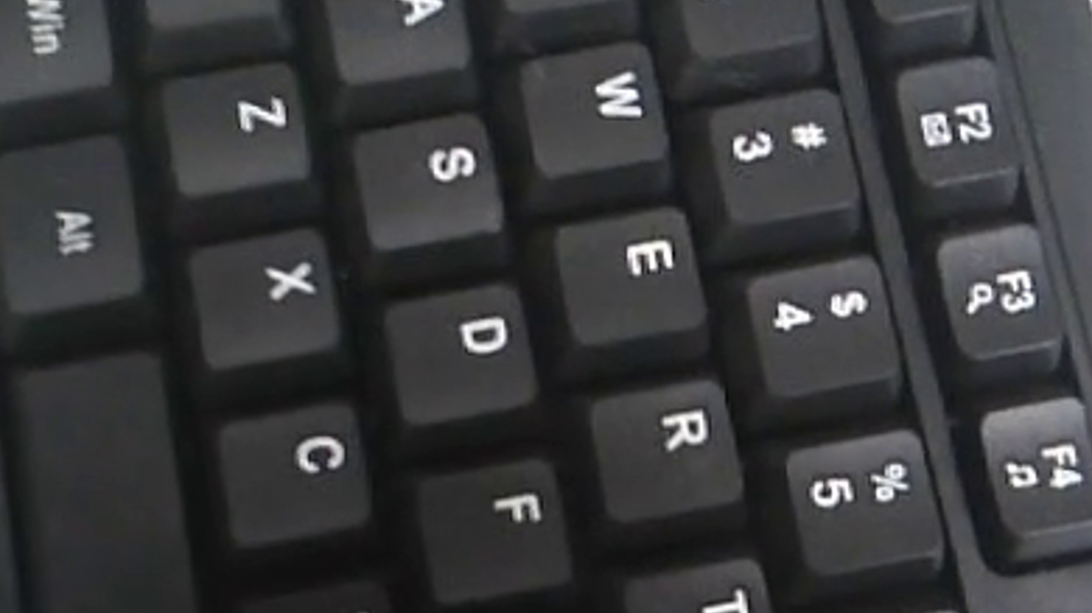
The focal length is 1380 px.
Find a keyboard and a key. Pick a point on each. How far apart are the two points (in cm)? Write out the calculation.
Keyboard: pixel (421, 312), depth ~ 14.5 cm
Key: pixel (60, 222), depth ~ 14.7 cm
Offset across the image ~ 3.9 cm
Depth offset = 14.7 - 14.5 = 0.2 cm
Straight-line distance = sqrt(offset across the image**2 + depth offset**2) = sqrt(3.9**2 + 0.2**2) = 3.9 cm
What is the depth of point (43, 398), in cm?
14.4
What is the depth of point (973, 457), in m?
0.143
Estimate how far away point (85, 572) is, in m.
0.141
